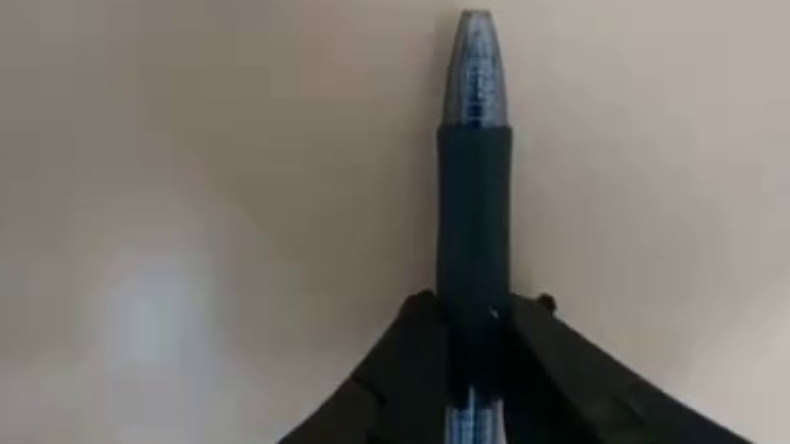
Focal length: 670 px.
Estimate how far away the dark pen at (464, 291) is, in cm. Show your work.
True size ≈ 1.0 cm
Opposite edges: (436, 291), (508, 292)
Apparent size = √((508 - 436)² + (292 - 291)²) = 72 px
Depth = focal length × true size / apparent size = 670 × 1.0 / 72 = 9.3 cm
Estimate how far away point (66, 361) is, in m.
0.091
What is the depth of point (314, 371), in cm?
10.0
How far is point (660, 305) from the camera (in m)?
0.112
